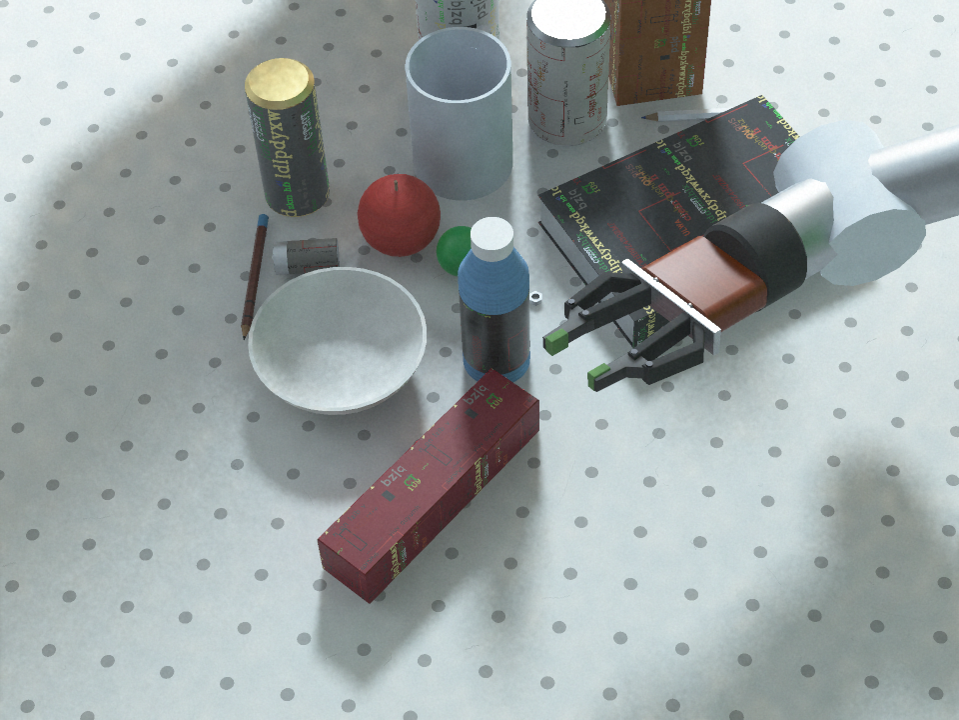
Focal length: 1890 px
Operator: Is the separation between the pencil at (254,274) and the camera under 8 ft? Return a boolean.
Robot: True
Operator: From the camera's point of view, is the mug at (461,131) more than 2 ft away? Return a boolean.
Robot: True
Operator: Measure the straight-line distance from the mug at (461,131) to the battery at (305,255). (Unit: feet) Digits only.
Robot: 0.5
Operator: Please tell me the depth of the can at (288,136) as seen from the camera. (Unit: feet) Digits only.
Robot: 4.7
